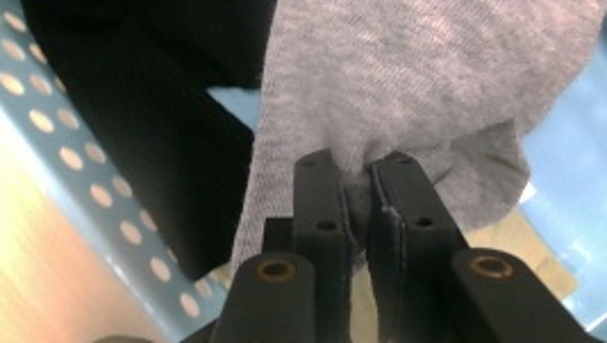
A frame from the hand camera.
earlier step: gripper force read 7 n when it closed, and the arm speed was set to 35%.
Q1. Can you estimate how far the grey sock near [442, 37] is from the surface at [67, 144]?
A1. 12.1 centimeters

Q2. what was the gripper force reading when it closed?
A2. it read 7 n when the gripper closed.

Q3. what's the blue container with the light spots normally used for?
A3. holding or storing things

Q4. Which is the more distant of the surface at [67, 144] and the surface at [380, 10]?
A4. The surface at [67, 144]

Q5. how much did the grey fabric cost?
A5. i can't tell the price of the grey fabric from a photo.

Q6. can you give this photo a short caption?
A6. a dark gripper pinches a piece of grey fabric, with black fabric beside it.

